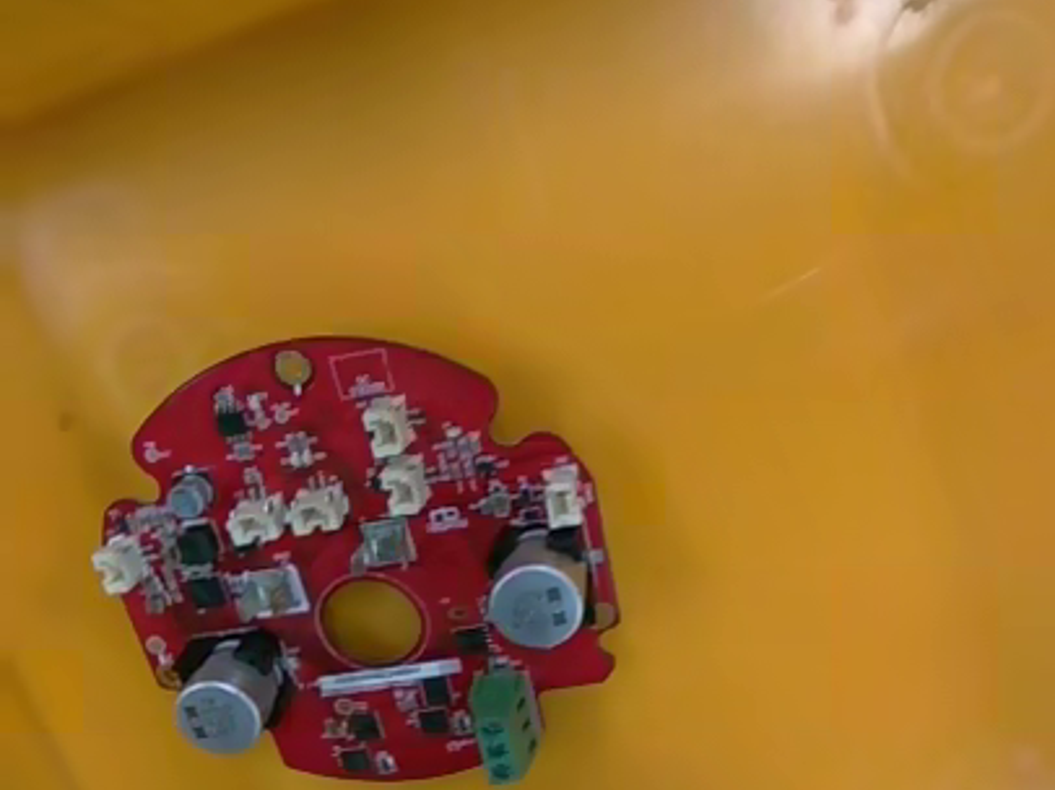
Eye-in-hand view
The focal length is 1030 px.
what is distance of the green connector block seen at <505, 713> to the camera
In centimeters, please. Approximately 18.4 centimeters
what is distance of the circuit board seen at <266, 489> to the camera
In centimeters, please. Approximately 17.7 centimeters
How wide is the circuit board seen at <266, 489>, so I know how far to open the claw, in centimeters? Approximately 8.8 centimeters
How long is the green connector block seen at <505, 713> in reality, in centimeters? Approximately 2.1 centimeters
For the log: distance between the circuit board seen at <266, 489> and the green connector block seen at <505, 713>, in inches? Approximately 2.3 inches
